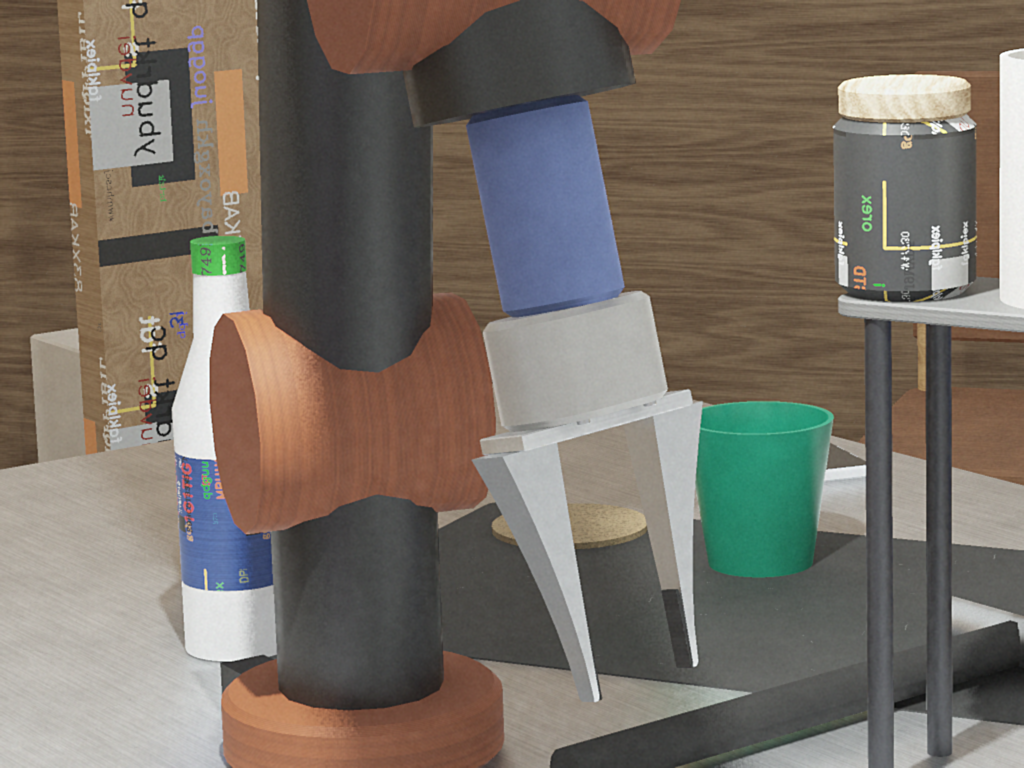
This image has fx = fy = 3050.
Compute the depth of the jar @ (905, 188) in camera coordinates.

Around 1.38 m.

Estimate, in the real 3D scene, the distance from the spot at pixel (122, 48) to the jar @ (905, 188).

Around 1.98 m, point to point.

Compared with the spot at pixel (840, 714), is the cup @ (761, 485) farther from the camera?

Yes.

